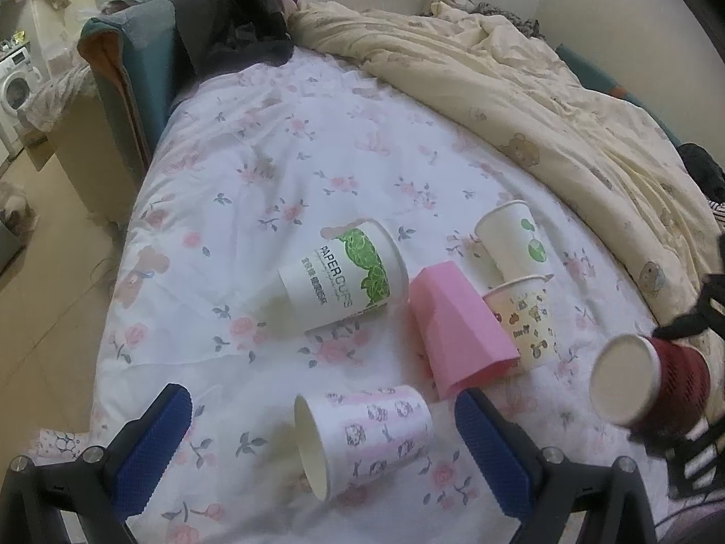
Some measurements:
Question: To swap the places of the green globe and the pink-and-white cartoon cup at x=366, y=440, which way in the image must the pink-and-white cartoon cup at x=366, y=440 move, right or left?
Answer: right

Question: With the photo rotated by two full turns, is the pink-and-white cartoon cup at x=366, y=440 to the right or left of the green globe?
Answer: left

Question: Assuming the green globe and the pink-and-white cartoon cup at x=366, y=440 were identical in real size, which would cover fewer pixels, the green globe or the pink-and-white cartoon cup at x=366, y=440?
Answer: the green globe

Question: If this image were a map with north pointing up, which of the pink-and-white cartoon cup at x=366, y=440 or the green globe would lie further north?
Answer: the green globe

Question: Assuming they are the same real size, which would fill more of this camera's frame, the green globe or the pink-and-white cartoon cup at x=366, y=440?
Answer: the pink-and-white cartoon cup

